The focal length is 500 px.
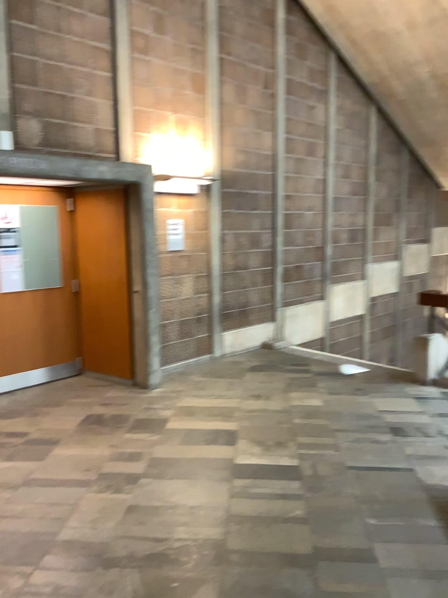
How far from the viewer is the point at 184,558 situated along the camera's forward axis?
96.7 inches

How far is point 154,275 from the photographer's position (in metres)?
4.95

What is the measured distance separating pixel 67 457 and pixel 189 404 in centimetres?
129

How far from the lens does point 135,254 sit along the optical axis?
194 inches

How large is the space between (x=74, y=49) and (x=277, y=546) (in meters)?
4.32

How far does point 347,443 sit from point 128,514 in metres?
1.71

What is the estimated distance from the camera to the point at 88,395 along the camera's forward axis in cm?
486

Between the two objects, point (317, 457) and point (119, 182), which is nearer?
point (317, 457)

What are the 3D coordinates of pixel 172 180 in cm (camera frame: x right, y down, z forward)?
(-51, -113, 500)

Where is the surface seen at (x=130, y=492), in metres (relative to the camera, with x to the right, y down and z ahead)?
(-0.57, 1.23, 3.05)

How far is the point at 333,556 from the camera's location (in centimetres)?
245

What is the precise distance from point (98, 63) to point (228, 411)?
11.3ft

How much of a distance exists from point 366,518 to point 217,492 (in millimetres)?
881

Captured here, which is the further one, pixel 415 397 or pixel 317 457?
pixel 415 397

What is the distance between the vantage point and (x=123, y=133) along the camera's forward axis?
4.91 m

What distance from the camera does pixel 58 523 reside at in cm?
276

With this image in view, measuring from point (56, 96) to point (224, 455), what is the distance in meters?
3.37

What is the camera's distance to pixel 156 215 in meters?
4.95

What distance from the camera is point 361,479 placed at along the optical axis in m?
3.18

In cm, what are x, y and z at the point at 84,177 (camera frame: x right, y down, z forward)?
(-121, -100, 431)
